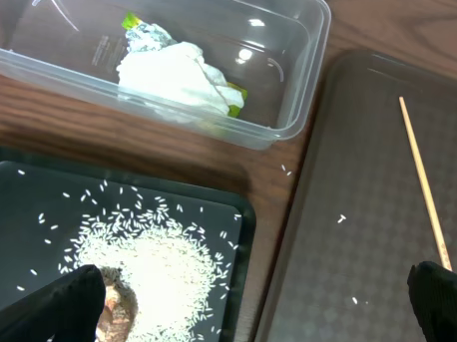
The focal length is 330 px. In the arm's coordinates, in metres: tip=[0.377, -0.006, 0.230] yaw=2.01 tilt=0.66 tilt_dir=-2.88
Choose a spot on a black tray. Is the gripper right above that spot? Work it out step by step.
Black tray: pixel (3, 184)
Going straight down, the gripper lands at: (223, 244)
Gap right in the image ≈ -0.214 m
Gap up in the image ≈ 0.054 m
Image right, in the arm's axes = (cos(yaw), sin(yaw)) = (cos(2.01), sin(2.01)) = (-0.425, 0.905)
Image up, in the arm's axes = (-sin(yaw), cos(yaw)) = (-0.905, -0.425)
Move = gap right × image right + gap up × image up = -0.214 × (-0.425, 0.905) + 0.054 × (-0.905, -0.425) = (0.042, -0.217) m
Target = tip + move = (0.377, -0.006) + (0.042, -0.217) = (0.419, -0.223) m
Length of the move = √(0.042² + (-0.217)²) = 0.221 m
Lined up (within 0.02 m)? 0.221 ≥ 0.02, so no
